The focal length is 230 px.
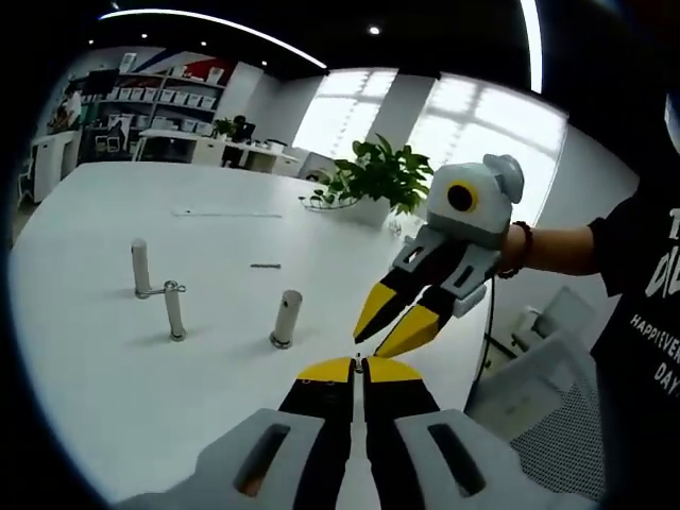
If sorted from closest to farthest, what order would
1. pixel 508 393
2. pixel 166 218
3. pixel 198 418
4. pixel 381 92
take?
pixel 198 418 < pixel 508 393 < pixel 166 218 < pixel 381 92

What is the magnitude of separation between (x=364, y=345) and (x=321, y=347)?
0.201 ft

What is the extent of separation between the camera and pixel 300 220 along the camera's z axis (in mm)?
608

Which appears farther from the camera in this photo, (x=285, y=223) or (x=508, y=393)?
(x=285, y=223)

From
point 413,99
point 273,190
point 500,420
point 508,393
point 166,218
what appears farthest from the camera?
point 413,99

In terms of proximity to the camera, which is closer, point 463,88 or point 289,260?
point 289,260

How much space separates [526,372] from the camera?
8.24 inches

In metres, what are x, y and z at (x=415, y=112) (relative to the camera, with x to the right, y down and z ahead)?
(0.781, -1.846, 2.327)

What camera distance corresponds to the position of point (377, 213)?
2.785 ft

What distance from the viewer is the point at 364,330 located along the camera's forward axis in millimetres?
154

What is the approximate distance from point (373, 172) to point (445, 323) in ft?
2.381

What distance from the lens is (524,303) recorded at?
1732 millimetres

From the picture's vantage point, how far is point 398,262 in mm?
188

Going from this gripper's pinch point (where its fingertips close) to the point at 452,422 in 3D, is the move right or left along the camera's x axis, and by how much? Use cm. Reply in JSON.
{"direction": "right", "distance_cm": 2.6}

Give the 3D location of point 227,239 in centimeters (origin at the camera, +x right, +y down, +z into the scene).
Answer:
(-23.1, -3.4, 36.5)

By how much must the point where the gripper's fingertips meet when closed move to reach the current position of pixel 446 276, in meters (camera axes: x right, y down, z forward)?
(0.079, -0.042, 0.073)

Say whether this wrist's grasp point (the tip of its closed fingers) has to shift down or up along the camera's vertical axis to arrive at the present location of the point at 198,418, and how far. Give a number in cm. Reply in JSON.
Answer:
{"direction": "down", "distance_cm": 6.6}

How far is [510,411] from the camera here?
184 mm

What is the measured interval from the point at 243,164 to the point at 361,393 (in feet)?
14.061

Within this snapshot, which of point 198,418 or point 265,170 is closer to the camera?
point 198,418

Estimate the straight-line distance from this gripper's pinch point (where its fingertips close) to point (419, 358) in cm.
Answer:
21.0

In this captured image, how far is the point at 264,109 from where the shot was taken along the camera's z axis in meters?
4.292

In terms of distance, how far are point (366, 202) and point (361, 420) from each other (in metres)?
0.747

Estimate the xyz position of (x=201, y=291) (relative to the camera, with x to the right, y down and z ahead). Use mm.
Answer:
(-190, 42, 230)

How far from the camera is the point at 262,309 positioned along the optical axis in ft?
0.845

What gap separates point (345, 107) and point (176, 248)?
149.13 inches

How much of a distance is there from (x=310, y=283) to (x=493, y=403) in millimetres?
338
